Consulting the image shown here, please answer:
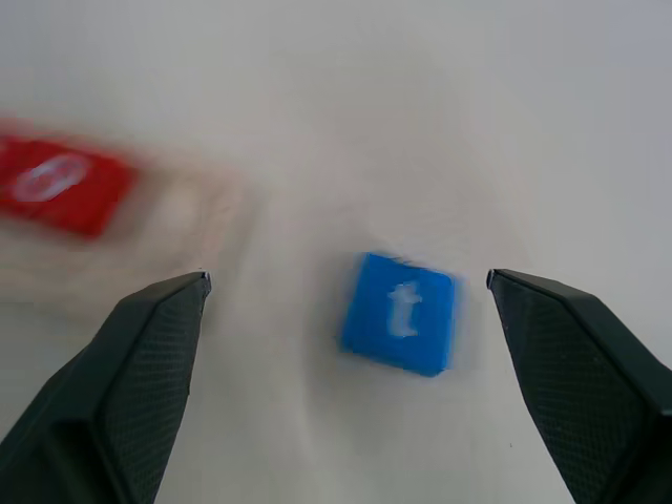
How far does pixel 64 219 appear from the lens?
135 mm

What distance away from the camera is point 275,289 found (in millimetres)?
134

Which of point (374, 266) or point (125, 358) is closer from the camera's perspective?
point (125, 358)

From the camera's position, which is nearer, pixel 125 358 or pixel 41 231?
pixel 125 358

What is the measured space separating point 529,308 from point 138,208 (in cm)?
12.4

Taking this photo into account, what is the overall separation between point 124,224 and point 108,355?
0.09m

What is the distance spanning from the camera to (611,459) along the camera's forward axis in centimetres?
6.1

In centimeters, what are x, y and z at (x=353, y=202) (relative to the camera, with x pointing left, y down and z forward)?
(-0.9, -1.8, 15.3)

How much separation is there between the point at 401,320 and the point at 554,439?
56 mm

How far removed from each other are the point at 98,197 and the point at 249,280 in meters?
0.06

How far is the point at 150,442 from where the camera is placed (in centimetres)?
6.8

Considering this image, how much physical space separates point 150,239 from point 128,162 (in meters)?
0.04

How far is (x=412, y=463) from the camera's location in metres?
0.11

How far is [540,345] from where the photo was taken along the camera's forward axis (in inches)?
3.16

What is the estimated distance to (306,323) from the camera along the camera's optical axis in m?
0.13

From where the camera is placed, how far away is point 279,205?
0.487 ft

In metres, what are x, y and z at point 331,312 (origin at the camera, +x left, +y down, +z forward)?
(0.000, 0.020, 0.133)

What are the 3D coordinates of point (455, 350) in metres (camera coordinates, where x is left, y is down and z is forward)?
(-0.039, 0.031, 0.130)

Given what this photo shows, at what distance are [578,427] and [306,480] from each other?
0.07m

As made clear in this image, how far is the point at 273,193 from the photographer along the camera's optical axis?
0.492 ft
